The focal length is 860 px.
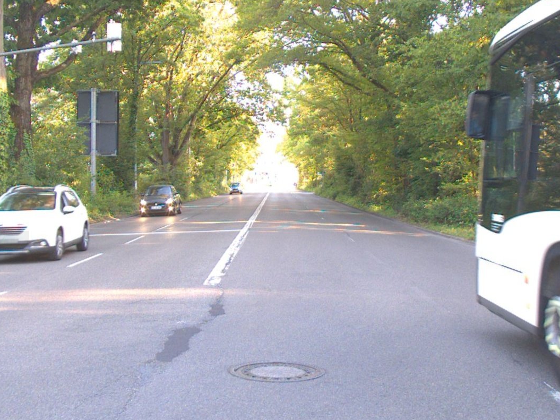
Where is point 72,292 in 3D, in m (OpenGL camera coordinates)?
(-2.97, -1.13, -12.40)

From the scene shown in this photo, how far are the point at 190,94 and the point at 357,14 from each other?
1160 inches

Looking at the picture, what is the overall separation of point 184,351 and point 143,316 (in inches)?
87.3

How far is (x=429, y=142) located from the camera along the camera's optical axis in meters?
33.0

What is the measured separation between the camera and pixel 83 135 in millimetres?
36825

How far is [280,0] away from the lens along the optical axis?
45934mm

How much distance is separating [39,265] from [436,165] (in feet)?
68.6

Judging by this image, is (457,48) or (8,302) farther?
(457,48)

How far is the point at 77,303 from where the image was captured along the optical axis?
1105 cm

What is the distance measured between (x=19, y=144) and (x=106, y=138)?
10.6 m

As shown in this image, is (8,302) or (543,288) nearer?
(543,288)

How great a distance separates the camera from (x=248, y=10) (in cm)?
4414

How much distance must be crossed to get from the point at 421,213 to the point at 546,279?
85.7 ft

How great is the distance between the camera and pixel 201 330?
8765 millimetres

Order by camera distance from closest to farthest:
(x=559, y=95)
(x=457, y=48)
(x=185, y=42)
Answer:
(x=559, y=95) → (x=457, y=48) → (x=185, y=42)

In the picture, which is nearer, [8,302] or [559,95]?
[559,95]

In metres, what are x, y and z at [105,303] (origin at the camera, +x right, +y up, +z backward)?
(-2.24, -1.15, -11.13)

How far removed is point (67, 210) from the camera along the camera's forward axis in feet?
62.4

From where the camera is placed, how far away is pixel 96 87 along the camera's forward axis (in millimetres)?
47360

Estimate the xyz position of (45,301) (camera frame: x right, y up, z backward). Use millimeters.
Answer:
(-3067, -1141, -11312)

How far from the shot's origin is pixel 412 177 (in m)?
39.0

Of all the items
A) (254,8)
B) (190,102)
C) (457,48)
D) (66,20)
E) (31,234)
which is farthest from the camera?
(190,102)

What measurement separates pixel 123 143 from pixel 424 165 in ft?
63.2
